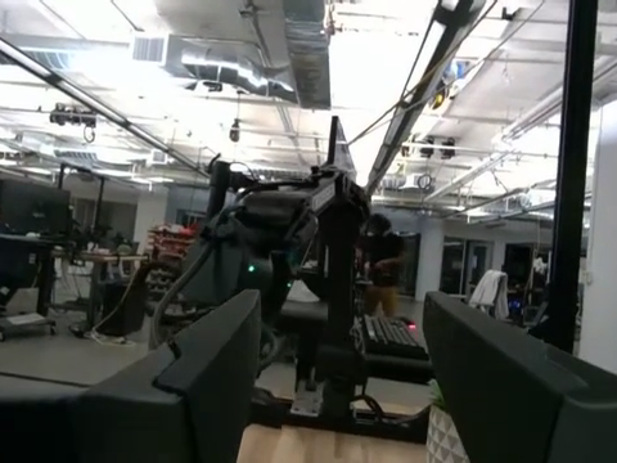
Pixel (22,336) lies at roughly 341 centimeters from the camera.
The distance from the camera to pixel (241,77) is 337 centimeters.
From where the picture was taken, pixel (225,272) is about 34 centimeters away.
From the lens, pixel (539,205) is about 491 centimeters away.
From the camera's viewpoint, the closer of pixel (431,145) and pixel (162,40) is pixel (162,40).
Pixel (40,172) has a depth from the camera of 489 centimeters.
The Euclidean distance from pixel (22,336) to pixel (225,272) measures 395 centimeters.
